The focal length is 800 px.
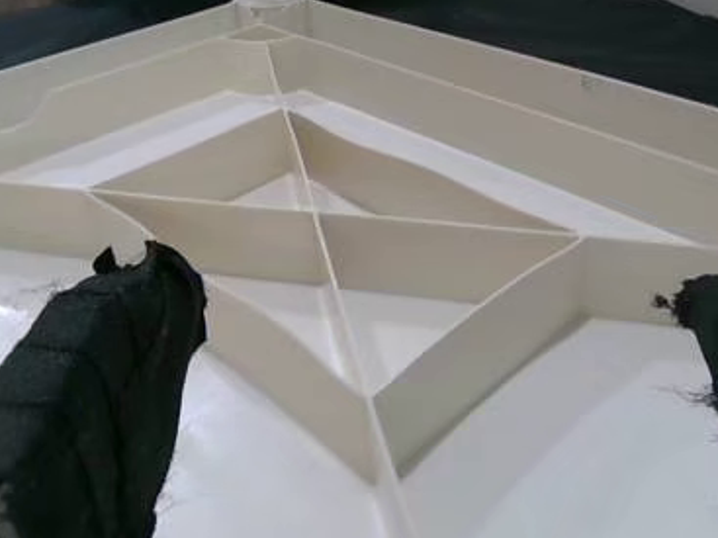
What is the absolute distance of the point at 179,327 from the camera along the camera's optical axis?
0.320 ft

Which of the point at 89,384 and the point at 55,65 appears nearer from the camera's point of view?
the point at 89,384

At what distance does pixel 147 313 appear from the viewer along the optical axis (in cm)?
8.9

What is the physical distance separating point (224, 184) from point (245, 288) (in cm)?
7.4

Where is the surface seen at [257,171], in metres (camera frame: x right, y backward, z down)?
(-0.047, -0.368, -0.046)

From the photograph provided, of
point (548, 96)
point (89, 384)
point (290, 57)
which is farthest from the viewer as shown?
point (290, 57)

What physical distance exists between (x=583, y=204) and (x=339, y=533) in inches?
7.24

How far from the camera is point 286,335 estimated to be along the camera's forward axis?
9.84 inches

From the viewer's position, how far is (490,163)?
1.226 feet

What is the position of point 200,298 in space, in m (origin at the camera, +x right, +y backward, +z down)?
(-0.020, -0.104, 0.004)

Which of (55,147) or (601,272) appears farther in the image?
(55,147)

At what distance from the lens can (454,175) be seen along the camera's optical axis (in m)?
0.37

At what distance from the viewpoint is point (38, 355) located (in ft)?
0.24

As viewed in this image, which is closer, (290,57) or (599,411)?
(599,411)

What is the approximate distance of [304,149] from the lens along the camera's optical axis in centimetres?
37.3

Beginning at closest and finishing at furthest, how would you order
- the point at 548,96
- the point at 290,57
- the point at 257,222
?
the point at 257,222
the point at 548,96
the point at 290,57

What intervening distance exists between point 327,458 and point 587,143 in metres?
0.18

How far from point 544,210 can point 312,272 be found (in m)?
0.10

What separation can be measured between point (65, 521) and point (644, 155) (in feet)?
0.95

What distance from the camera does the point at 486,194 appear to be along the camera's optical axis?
32.3cm

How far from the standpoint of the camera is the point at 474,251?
0.28m

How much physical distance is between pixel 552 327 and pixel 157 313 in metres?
0.20

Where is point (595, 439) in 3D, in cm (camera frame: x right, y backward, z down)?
(7.1, -24.0, 5.1)
